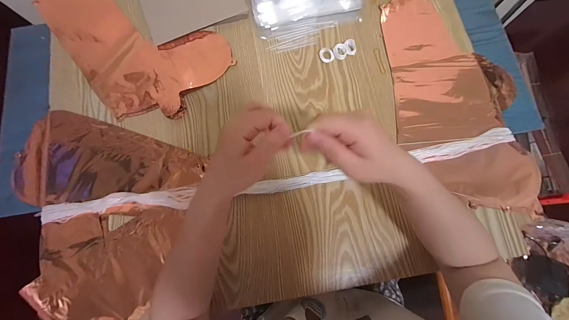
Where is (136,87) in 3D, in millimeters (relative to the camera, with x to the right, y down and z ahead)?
(-275, -136, 445)

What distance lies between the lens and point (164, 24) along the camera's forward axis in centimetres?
47.4

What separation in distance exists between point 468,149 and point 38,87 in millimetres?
834

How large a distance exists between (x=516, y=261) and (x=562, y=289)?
10.7cm

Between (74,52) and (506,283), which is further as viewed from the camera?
(74,52)

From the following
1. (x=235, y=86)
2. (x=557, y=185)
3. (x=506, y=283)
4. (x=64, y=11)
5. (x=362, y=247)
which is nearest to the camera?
(x=506, y=283)

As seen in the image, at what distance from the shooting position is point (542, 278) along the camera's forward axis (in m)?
0.628

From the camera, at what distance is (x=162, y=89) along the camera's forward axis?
0.443 metres

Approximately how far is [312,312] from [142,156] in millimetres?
390

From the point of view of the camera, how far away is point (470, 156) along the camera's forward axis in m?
0.406

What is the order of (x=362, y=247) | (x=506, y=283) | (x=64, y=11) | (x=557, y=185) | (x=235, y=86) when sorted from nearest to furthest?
(x=506, y=283) → (x=362, y=247) → (x=235, y=86) → (x=64, y=11) → (x=557, y=185)

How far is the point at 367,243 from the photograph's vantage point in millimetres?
381

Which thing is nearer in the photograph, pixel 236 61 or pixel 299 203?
pixel 299 203

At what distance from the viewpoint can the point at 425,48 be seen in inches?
17.40

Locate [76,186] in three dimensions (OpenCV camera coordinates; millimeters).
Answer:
(-359, 45, 413)

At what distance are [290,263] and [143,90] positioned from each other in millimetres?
403

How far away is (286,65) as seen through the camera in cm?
45.4

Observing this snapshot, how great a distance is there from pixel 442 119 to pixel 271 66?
0.324 meters

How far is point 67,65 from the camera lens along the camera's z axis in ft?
1.538

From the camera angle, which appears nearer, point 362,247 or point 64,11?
point 362,247

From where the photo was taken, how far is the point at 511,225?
0.383m

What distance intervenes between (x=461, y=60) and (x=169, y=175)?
1.811ft

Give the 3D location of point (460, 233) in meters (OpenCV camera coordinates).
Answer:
(0.209, 0.087, 0.284)
